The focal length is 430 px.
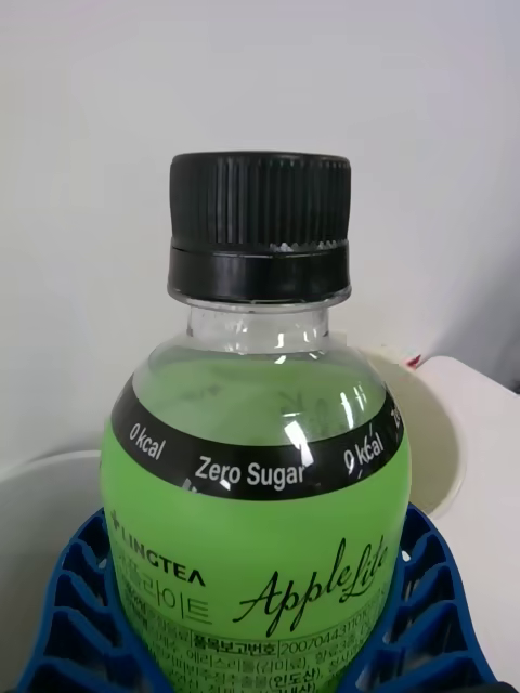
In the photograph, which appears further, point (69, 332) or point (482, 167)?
point (482, 167)

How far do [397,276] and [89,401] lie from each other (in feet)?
1.253

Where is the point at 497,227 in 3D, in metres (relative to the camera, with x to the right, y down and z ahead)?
(0.353, -0.178, 0.623)

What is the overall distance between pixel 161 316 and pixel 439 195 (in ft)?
1.173

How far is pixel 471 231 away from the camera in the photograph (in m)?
0.575

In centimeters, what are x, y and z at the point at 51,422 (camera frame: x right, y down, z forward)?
(-14.3, 5.1, 29.2)

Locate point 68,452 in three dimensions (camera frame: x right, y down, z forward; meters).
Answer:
(-0.141, 0.077, 0.316)

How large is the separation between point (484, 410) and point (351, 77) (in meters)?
0.540

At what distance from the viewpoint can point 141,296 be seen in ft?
0.950

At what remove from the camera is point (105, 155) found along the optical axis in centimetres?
23.2

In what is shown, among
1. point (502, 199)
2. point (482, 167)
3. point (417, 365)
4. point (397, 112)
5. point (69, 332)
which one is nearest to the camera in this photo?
point (69, 332)

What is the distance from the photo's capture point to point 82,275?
25.3cm

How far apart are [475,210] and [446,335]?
238 mm

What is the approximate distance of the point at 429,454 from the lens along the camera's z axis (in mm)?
353

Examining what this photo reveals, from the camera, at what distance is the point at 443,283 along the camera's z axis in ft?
1.991

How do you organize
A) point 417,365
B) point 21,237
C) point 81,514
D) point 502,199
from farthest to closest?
point 417,365
point 502,199
point 81,514
point 21,237

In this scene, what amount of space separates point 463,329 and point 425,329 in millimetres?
156

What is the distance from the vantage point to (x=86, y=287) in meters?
0.259

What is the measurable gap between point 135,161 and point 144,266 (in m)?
0.065

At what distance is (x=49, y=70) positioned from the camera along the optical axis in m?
0.198

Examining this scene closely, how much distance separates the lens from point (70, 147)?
8.63 inches

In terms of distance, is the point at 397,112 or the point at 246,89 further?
the point at 397,112

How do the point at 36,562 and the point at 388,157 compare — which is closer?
the point at 36,562
